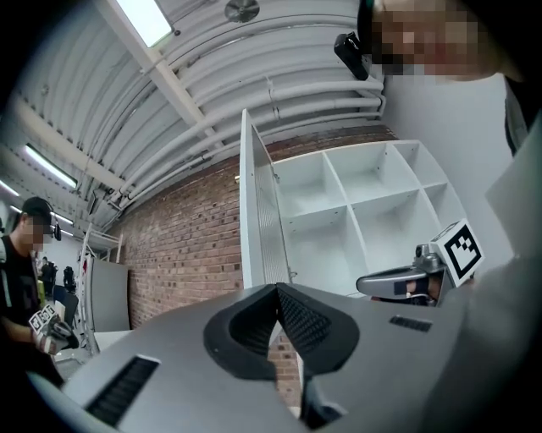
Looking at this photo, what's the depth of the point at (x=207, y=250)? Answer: ~0.879 m
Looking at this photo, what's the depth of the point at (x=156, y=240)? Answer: ~1.093 m
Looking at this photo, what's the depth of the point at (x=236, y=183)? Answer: ~1.046 m
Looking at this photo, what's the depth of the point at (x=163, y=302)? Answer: ~0.807 m
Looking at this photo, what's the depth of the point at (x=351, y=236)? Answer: ~0.457 m
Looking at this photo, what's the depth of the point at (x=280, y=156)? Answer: ~1.044 m
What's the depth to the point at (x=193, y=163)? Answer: ~1.156 m
